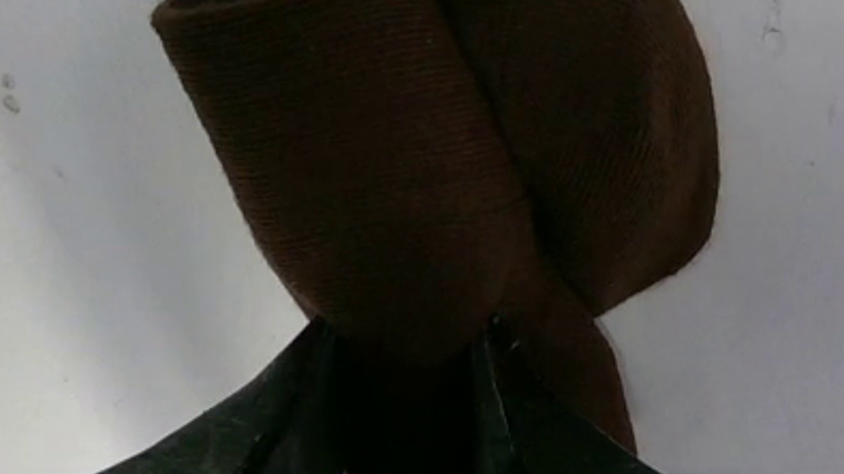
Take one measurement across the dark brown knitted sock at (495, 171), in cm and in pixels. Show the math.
True span ≈ 7.4 cm
Endpoints: (275, 267), (708, 80)
Span in the image = sqrt((708 - 275)^2 + (267 - 80)^2) = 472 px
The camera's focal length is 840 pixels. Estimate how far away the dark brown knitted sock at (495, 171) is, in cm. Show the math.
Distance from the camera = focal length * true span / span in the image = 840 * 7.4 / 472 = 13.2 cm
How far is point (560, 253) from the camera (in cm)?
13.4
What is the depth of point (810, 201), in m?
0.137
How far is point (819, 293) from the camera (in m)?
0.142
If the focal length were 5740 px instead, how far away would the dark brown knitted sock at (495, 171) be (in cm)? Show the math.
Distance from the camera = focal length * true span / span in the image = 5740 * 7.4 / 472 = 90.0 cm
